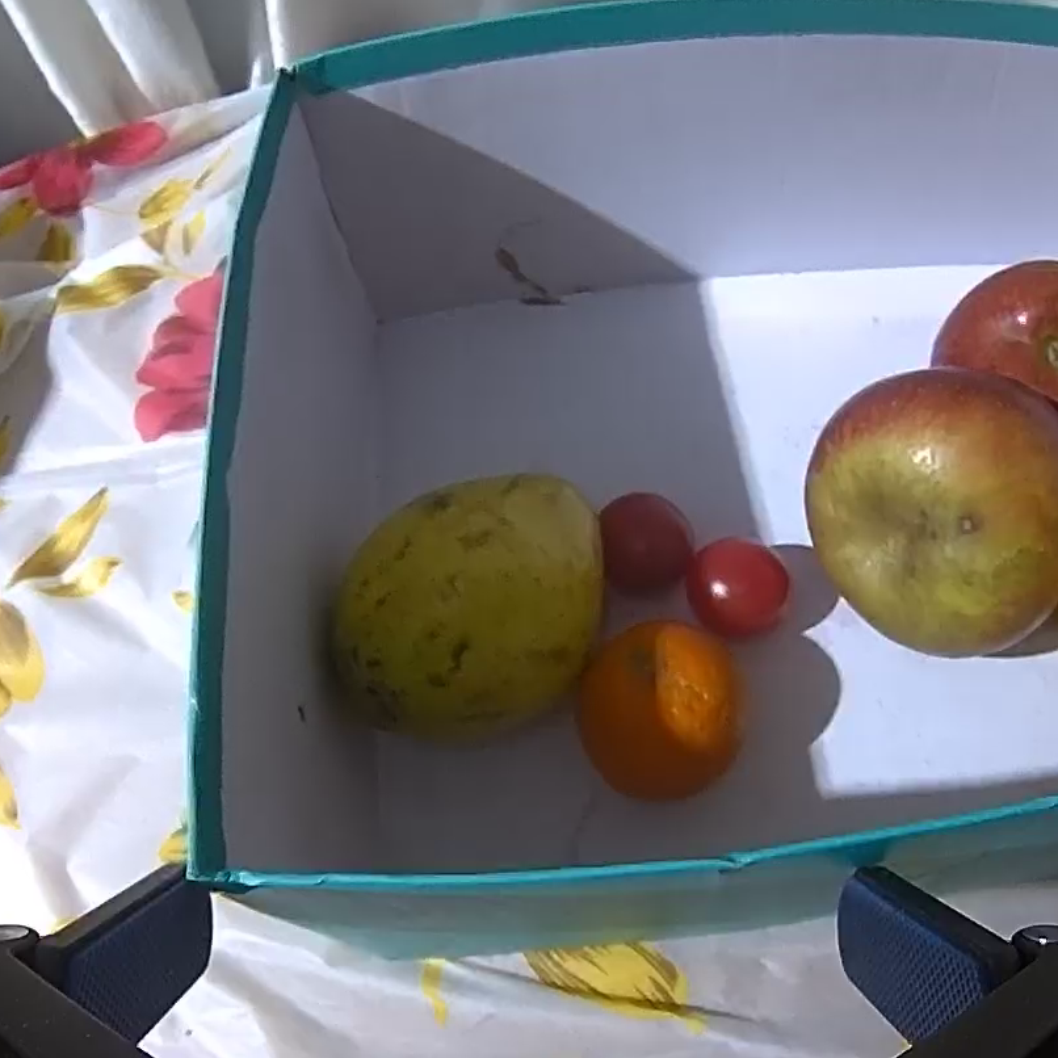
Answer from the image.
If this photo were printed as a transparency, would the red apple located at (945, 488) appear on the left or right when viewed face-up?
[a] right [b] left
[a] right
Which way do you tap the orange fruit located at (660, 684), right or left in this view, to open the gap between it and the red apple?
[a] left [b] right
[a] left
